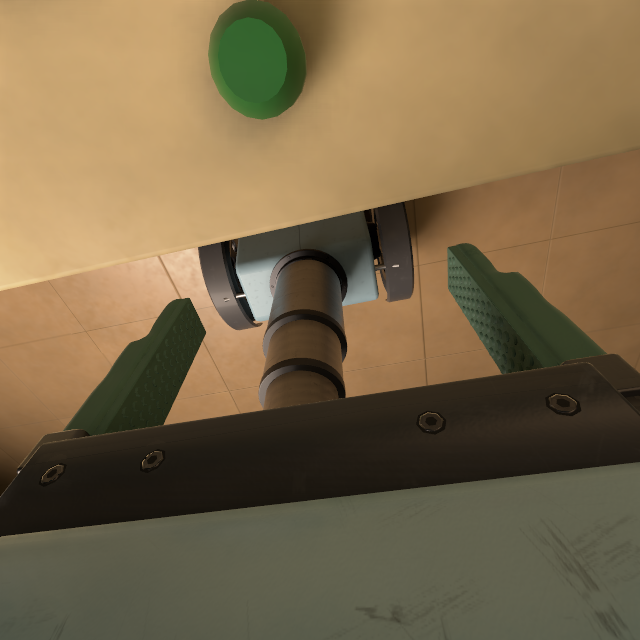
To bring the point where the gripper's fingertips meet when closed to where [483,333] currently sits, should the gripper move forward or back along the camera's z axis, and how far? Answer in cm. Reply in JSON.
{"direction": "back", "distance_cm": 3.7}

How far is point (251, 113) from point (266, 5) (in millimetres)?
60

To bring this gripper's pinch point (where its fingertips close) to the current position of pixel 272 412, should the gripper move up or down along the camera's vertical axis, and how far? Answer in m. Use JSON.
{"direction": "down", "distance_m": 0.030}

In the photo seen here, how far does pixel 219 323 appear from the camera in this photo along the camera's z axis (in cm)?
140.2

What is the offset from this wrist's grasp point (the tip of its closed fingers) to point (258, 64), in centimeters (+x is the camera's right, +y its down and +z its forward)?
(-3.8, -15.1, 7.0)

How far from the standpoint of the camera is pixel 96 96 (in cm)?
27.6

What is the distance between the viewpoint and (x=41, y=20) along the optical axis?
25.0 centimetres

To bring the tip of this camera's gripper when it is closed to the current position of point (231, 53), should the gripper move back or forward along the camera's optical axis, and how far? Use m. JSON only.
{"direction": "forward", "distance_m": 0.067}

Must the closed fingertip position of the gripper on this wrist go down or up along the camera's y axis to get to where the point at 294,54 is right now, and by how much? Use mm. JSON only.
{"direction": "up", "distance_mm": 160}

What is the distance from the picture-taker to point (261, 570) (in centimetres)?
4.4

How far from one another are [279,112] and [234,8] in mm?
61

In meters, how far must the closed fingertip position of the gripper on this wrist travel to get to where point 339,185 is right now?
0.196

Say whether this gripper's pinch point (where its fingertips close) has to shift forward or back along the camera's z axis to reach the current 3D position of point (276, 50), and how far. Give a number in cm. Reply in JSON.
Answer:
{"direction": "forward", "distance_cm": 6.6}

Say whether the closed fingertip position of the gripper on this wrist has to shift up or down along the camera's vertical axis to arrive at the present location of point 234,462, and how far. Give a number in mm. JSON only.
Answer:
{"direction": "down", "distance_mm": 36}

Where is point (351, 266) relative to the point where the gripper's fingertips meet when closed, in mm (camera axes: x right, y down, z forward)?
(79, -120, 704)

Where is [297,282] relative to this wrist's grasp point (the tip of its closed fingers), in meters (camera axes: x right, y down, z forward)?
(-0.046, -0.067, 0.582)

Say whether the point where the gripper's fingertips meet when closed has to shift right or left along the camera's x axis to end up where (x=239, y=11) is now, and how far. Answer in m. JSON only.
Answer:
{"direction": "left", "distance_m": 0.049}

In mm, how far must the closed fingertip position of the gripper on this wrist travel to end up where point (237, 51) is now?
178

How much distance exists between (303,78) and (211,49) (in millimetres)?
62

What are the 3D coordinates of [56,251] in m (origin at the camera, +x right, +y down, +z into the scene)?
(-0.265, -0.069, 0.350)
